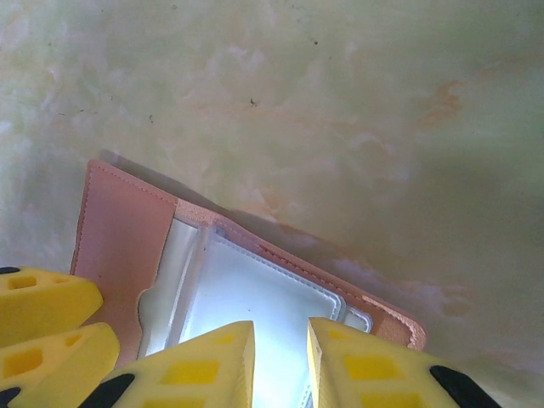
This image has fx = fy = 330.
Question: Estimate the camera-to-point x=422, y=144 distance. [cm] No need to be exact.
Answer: 10 cm

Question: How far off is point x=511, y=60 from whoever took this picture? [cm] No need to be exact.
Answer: 9 cm

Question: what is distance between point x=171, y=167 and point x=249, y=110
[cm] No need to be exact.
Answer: 4 cm

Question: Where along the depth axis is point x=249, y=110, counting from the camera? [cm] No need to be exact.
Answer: 13 cm

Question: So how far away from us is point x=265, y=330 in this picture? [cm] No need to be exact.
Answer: 12 cm

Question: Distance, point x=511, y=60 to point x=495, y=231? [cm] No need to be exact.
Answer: 5 cm

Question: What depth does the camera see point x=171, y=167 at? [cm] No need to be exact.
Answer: 15 cm

